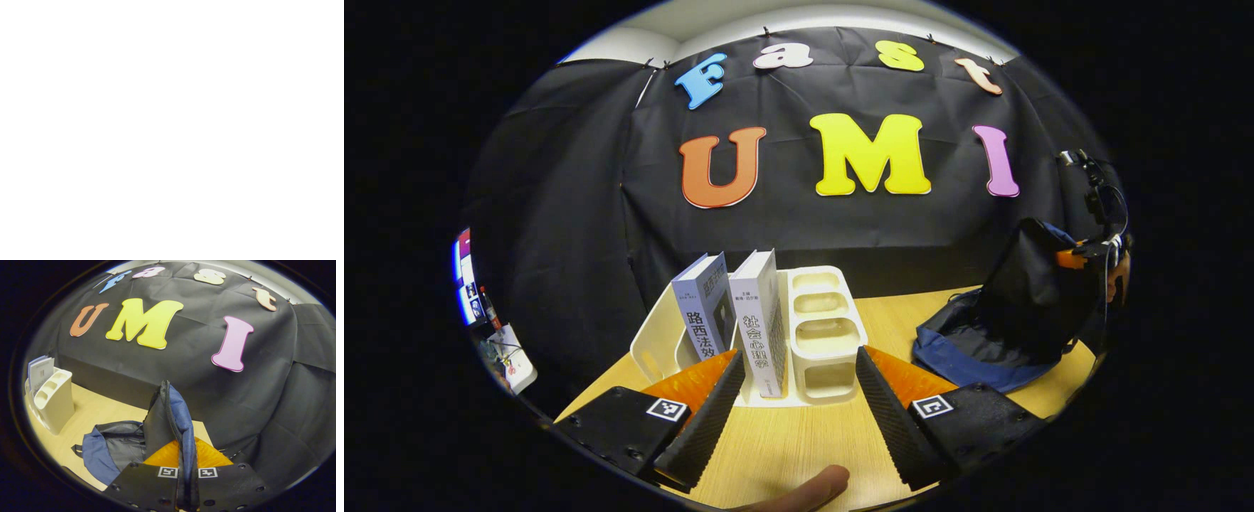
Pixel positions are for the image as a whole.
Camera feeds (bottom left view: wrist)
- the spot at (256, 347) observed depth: 0.413m
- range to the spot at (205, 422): 0.596m
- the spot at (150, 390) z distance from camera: 0.554m
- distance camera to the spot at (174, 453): 0.092m
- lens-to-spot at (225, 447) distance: 0.569m
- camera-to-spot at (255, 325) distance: 0.379m
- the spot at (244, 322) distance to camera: 0.392m
